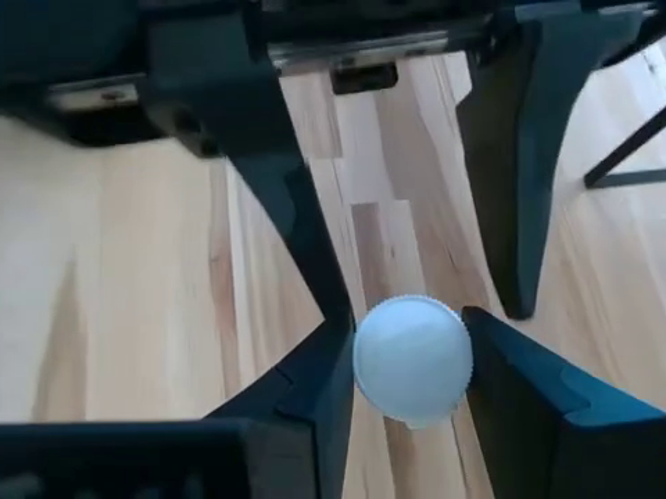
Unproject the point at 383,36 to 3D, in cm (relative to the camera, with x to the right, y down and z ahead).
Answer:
(1.2, -5.0, 10.4)

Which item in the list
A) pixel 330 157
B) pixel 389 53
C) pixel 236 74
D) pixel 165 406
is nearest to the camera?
pixel 236 74

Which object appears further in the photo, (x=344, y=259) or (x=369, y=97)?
(x=369, y=97)

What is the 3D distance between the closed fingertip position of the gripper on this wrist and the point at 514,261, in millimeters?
32

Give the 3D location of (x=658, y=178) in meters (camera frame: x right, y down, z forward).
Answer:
(0.269, -0.059, 0.348)

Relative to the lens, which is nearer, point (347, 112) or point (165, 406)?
point (165, 406)

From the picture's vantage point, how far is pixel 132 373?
292 mm

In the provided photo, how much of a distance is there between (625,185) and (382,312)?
0.34m

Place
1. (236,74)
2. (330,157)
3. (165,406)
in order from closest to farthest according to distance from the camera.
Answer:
(236,74), (165,406), (330,157)

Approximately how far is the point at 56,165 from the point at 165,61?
11.84 inches

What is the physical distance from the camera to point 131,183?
333mm

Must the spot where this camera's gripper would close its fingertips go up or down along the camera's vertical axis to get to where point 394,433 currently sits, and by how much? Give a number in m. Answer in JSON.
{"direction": "down", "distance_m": 0.099}

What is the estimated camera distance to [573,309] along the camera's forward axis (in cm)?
31.2

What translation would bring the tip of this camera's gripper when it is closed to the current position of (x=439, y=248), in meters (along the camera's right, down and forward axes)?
(0.059, -0.019, 0.217)

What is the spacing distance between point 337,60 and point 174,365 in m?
0.25

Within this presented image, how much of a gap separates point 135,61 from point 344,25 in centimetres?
4.3

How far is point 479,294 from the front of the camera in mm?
315

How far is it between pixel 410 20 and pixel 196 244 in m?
0.25

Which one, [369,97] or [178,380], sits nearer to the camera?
[178,380]

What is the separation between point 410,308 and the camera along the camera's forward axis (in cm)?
9.6

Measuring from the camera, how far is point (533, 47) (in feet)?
0.34

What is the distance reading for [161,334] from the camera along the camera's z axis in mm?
301

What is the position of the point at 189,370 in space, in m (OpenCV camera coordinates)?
(-0.091, 0.077, 0.294)

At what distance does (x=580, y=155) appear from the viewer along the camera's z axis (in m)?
0.35

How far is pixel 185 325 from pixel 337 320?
23.0 cm

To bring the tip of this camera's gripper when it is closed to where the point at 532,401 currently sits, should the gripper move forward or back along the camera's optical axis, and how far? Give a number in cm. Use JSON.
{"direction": "back", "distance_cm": 4.4}

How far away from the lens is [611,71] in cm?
38.0
